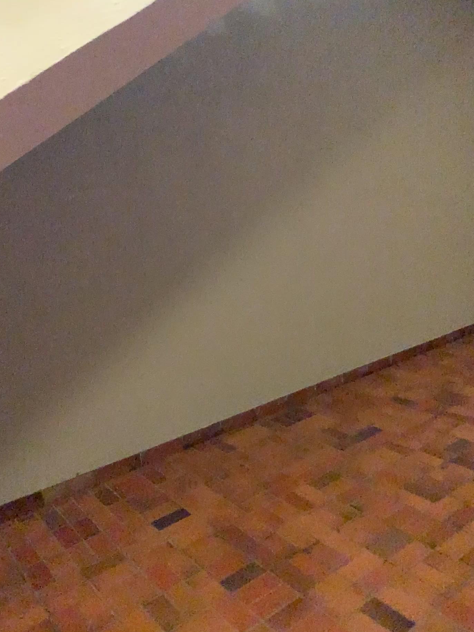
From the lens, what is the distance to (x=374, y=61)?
427 cm

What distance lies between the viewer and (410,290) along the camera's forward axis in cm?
493

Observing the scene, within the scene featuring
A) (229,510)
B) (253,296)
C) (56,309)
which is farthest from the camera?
(253,296)

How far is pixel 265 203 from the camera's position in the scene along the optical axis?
3827 millimetres

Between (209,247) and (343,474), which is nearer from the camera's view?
(343,474)

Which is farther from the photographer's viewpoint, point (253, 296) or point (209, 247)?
point (253, 296)

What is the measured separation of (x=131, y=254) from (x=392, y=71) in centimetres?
272

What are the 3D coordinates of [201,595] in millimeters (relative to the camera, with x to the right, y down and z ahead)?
(-145, 1140, 2270)

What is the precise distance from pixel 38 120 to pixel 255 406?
2.92m

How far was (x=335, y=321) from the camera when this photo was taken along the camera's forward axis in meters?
4.38

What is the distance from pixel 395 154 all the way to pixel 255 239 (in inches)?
63.7

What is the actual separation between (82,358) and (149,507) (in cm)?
91

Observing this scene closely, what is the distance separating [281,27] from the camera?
3.70 m

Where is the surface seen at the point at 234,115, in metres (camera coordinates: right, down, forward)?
(-0.01, -1.31, 3.58)

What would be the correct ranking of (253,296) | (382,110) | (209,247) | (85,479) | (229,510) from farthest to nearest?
1. (382,110)
2. (253,296)
3. (209,247)
4. (85,479)
5. (229,510)

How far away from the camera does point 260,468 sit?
10.6 feet

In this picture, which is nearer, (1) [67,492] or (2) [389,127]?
(1) [67,492]

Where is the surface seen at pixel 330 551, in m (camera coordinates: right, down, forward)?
(0.41, 1.04, 2.46)

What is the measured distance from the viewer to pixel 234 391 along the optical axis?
3.89m

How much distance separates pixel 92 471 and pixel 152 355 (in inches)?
30.4

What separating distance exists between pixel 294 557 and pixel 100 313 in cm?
167

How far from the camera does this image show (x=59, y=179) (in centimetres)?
297

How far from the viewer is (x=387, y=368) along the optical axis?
4667 mm
